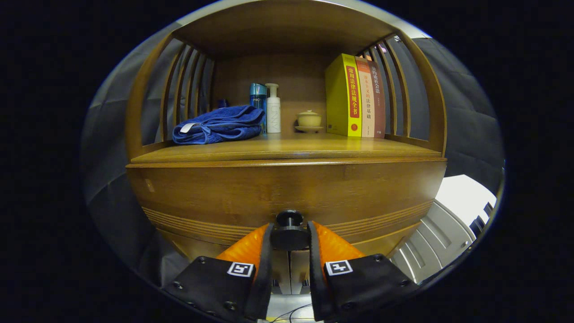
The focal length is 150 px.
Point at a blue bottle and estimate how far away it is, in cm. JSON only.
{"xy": [258, 90], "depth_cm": 41.0}
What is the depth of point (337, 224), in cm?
16.5
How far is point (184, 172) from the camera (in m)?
0.140
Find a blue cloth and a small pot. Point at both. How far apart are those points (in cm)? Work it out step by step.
Blue cloth: at (230, 124), depth ≈ 25.2 cm
Small pot: at (307, 118), depth ≈ 44.0 cm
Gap in the image plane ≈ 18.8 cm
Depth gap = 44.0 - 25.2 = 18.8 cm
Total distance = √(gap in the image plane² + depth gap²) = √(18.8² + 18.8²) = 26.6 cm
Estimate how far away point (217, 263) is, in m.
0.063
